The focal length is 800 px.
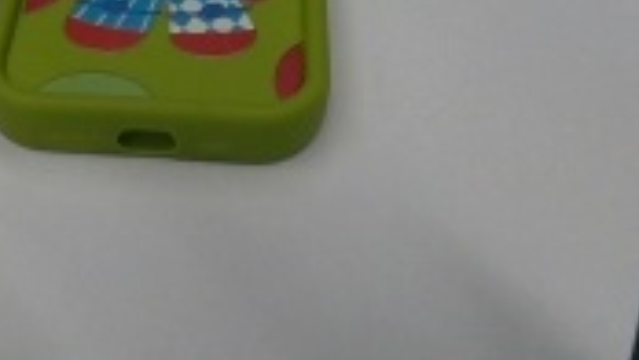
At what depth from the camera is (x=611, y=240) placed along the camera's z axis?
6.79 inches

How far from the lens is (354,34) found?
199 mm

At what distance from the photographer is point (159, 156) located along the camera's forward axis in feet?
0.548

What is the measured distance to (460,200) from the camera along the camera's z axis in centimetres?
17.3

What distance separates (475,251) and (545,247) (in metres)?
0.014

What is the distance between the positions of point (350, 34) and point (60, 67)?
7.1 centimetres

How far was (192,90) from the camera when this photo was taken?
0.167 m

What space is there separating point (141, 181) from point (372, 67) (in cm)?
6.2

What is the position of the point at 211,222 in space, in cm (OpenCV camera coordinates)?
(-2.2, 0.9, 16.1)

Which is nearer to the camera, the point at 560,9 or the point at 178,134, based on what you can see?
the point at 178,134

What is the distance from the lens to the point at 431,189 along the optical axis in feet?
0.570

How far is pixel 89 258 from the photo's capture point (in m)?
0.152

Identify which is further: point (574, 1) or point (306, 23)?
point (574, 1)

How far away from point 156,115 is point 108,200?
0.020 meters

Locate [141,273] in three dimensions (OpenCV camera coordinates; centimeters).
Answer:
(-3.5, 1.8, 15.2)

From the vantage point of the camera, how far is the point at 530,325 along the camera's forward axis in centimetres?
15.8

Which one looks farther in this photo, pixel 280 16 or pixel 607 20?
pixel 607 20

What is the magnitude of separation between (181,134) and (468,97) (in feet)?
0.221

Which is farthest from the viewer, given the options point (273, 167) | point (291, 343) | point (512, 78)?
point (512, 78)

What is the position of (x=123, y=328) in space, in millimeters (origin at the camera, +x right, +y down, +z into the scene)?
(-36, 28, 144)

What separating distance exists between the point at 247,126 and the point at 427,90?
4.8 cm

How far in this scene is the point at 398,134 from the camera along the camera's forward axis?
0.182 m

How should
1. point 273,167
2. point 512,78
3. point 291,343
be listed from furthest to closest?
point 512,78 → point 273,167 → point 291,343
